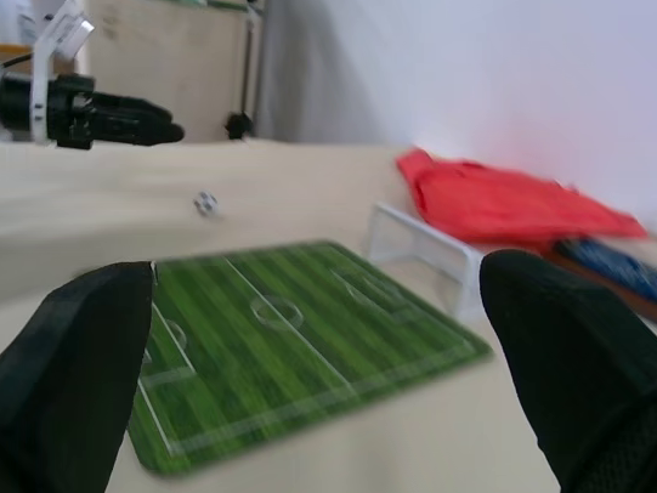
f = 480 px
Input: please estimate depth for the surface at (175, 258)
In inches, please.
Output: About 15.5 inches
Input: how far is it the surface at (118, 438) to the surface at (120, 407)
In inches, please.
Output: About 0.2 inches
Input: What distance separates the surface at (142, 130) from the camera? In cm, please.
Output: About 40.7 centimetres
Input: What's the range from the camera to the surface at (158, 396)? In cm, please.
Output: About 24.2 centimetres
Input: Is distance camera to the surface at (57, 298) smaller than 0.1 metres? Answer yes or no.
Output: Yes
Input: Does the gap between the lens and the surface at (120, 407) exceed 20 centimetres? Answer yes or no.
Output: No
